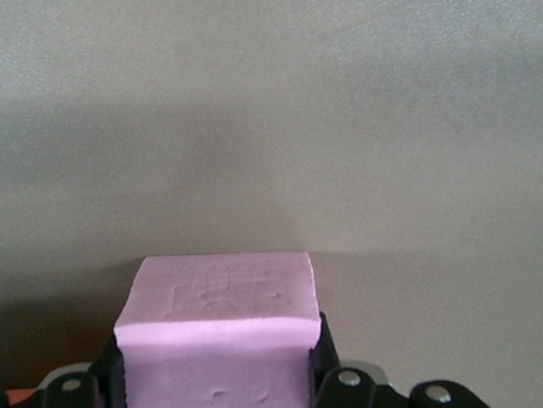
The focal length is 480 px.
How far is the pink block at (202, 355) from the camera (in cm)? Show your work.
Actual size ≈ 5.0 cm
Edges: (124, 355), (307, 355)
Size in pixels = 307 - 124 = 183 px
Distance = focal length * actual size / size in pixels = 480 * 5.0 / 183 = 13.1 cm
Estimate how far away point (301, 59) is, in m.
0.17
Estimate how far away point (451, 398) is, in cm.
10.3
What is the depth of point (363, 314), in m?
0.19
